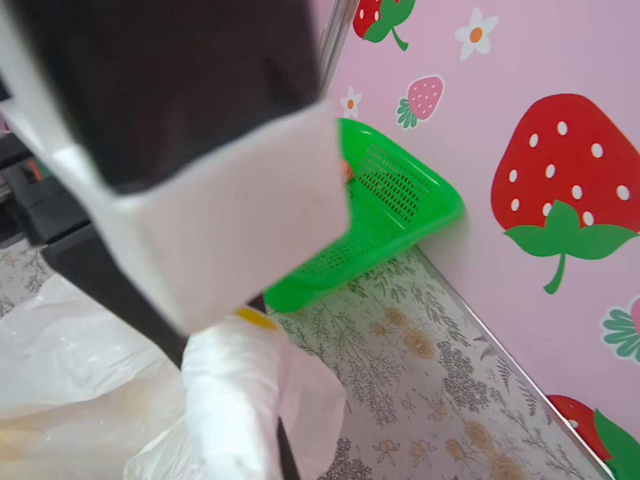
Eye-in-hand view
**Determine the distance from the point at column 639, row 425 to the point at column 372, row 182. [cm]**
44.1 cm

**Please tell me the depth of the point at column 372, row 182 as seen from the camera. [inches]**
27.7 in

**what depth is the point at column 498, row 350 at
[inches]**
21.9 in

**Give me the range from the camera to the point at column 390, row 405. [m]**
0.435 m

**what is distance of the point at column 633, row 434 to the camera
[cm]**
48.4 cm

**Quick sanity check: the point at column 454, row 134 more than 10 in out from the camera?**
yes

